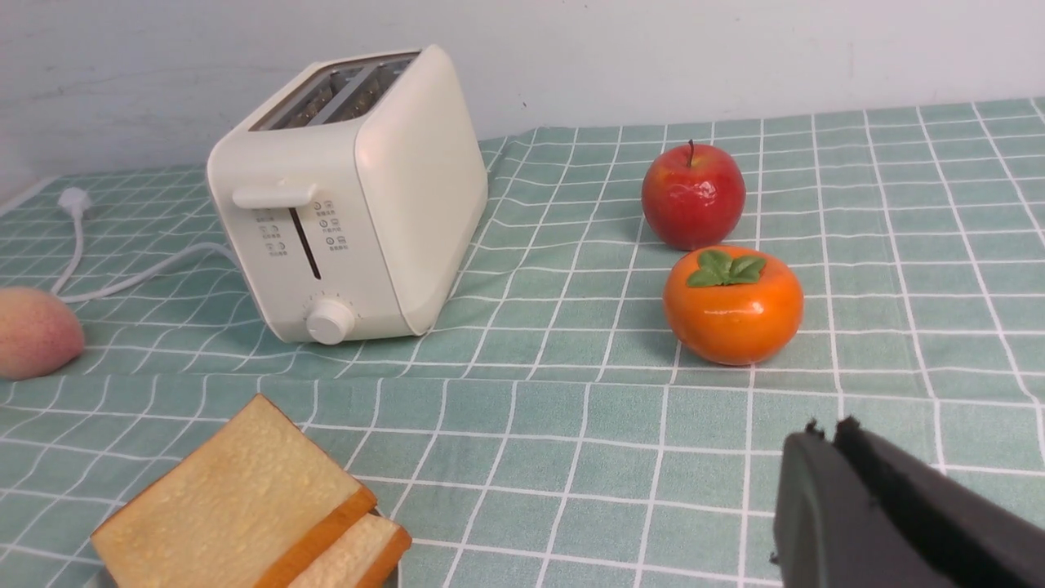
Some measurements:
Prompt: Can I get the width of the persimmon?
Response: 9 cm

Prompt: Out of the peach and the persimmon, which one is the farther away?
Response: the peach

